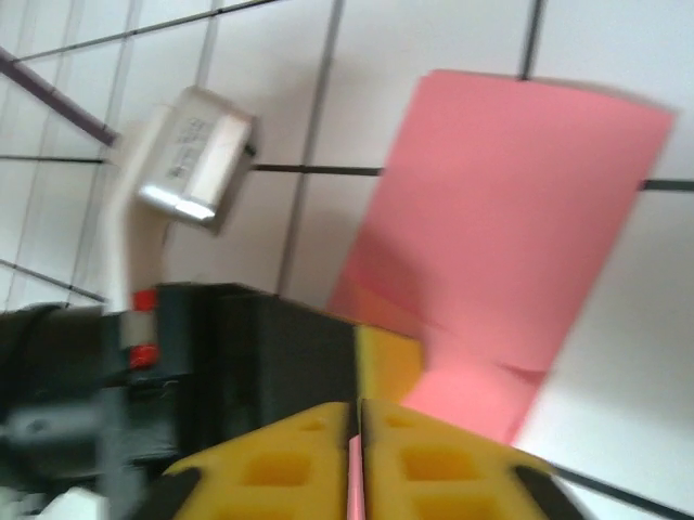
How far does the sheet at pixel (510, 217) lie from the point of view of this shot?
It's 16.2 centimetres away.
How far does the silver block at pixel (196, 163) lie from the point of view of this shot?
It's 13.1 centimetres away.
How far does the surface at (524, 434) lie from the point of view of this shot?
It's 15.0 centimetres away.
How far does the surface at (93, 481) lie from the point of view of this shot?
It's 13.2 centimetres away.
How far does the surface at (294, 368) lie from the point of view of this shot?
It's 13.5 centimetres away.
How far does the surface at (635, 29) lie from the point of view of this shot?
It's 14.7 centimetres away.
